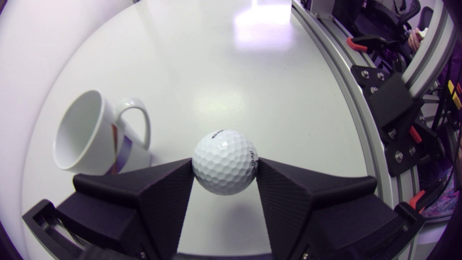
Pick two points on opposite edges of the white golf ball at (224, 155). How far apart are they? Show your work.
Actual span ~ 5.2 cm
Endpoints: (224, 129), (226, 195)
Span in the image = sqrt((226 - 224)**2 + (195 - 129)**2) = 66 px
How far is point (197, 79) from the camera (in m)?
0.242
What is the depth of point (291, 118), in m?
0.190
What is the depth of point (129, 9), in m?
0.581
